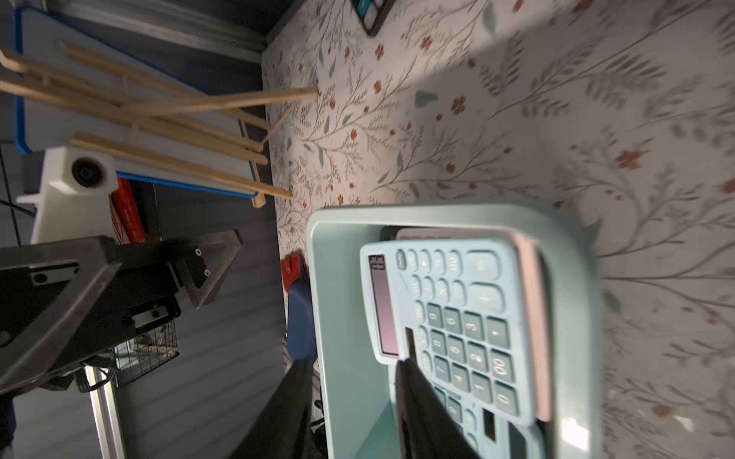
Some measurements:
the calculator near (x=442, y=289) left-right offset relative to the gripper: right 7 cm
depth of the calculator near (x=442, y=289): 21 cm
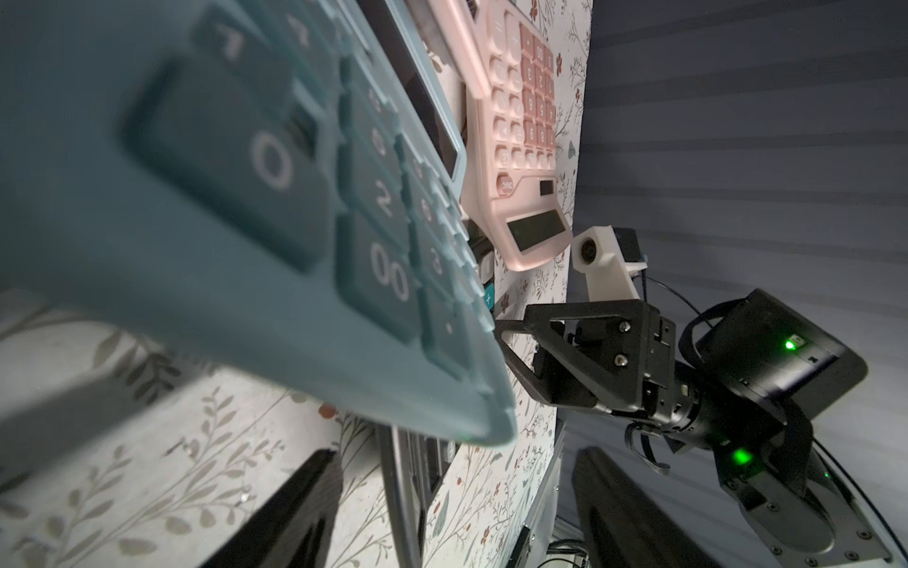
depth of the calculator near (x=499, y=52): 17 cm
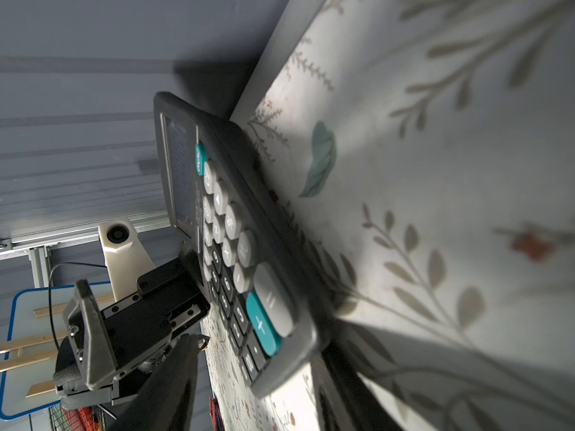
depth of the calculator: 10 cm
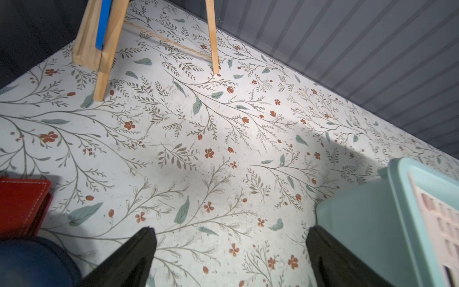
depth of the blue board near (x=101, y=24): 17 cm
